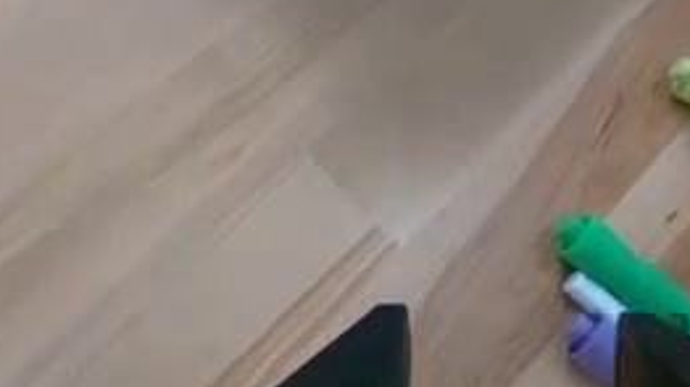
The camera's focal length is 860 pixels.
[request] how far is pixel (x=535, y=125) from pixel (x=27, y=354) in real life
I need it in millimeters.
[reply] 179 millimeters
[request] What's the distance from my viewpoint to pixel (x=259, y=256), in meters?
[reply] 0.264 meters
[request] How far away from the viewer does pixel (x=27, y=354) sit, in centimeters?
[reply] 24.1 centimeters
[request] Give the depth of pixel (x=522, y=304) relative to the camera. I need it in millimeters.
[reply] 282 millimeters
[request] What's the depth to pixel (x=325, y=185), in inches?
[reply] 10.9 inches
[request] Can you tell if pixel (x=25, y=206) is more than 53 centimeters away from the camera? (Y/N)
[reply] N
